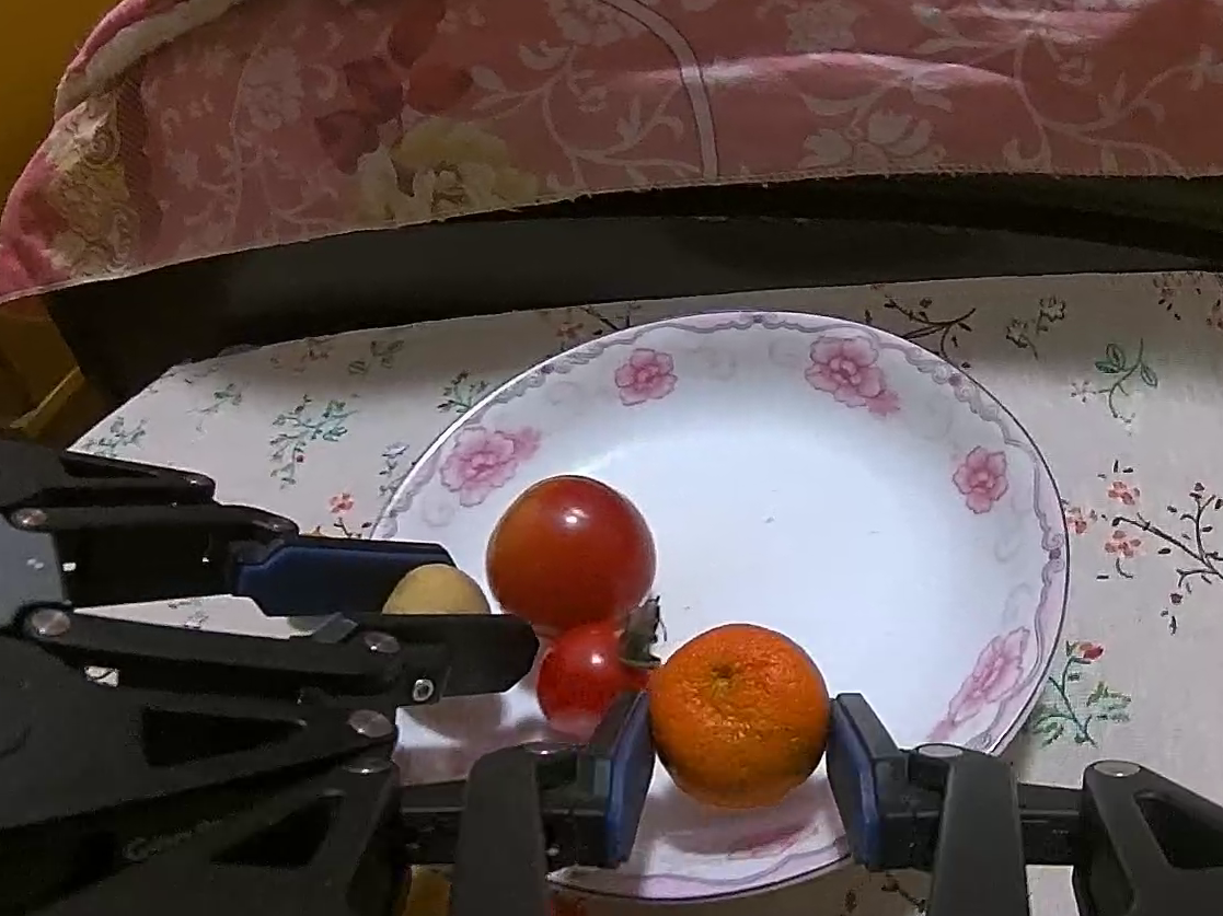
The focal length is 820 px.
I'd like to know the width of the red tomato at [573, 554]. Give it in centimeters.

Looks like 4.2 centimeters.

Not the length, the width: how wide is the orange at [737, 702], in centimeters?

The orange at [737, 702]: about 3.0 centimeters.

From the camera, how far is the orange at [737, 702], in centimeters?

Roughly 13.1 centimeters from the viewpoint.

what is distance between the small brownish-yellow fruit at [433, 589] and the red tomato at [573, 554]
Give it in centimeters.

~3.4 centimeters

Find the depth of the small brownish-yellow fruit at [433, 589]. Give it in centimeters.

17.4 centimeters from the camera.

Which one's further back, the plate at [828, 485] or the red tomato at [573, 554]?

My answer is the plate.

